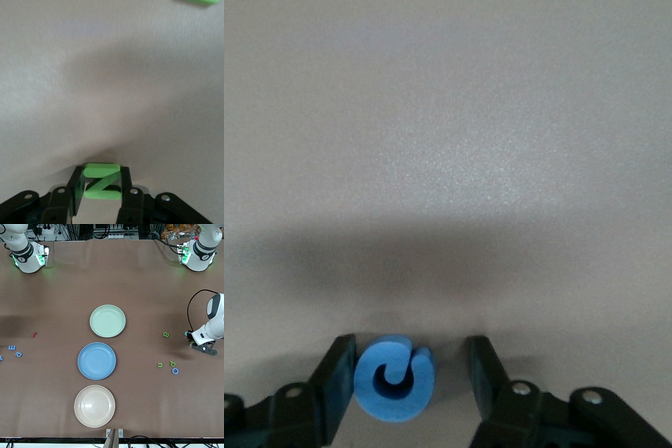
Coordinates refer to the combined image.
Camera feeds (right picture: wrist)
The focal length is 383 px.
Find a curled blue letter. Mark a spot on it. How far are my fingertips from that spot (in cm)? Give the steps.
Where the fingertips would meet: at (414, 352), depth ~ 16.4 cm
Curled blue letter: at (393, 379), depth ~ 14.2 cm
Forward = object depth - fingertip depth = 14.2 - 16.4 = -2.2 cm
Right of the fingertips ~ -0.6 cm
Down from the fingertips ~ 0.2 cm
Straight-line distance = sqrt(forward**2 + right**2 + down**2) = sqrt((-2.2)**2 + (-0.6)**2 + 0.2**2) = 2.3 cm
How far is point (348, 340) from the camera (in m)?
0.15
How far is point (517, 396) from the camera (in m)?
0.11
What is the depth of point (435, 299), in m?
0.15
